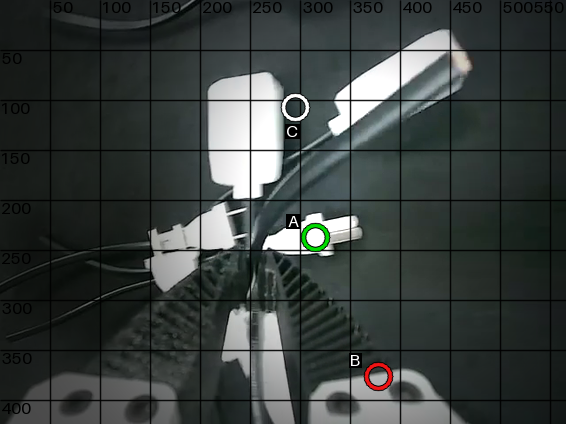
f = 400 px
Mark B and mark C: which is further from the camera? Mark C
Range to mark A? Approx. 7.4 inches
